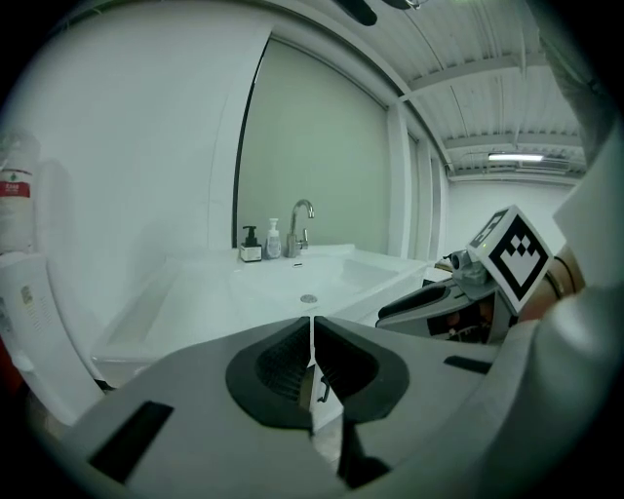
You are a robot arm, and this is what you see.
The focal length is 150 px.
[INFO] the faucet depth value (m): 0.65
[INFO] the point at (376, 160) z distance from camera (m): 1.28
